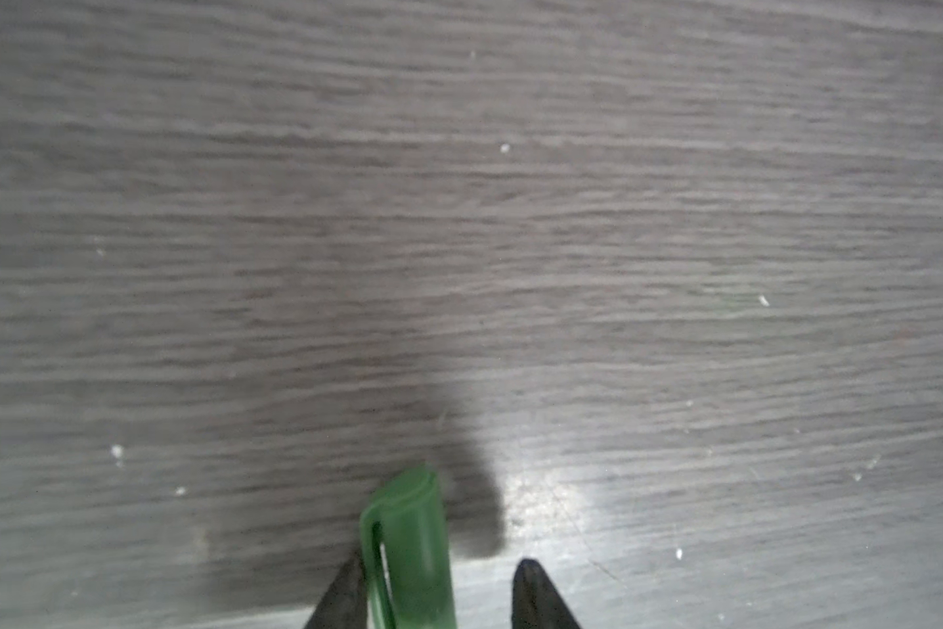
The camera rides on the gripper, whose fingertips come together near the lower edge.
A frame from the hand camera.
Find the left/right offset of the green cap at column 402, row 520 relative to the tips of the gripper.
left: 6 millimetres
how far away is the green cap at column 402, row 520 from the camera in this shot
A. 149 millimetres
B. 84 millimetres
B
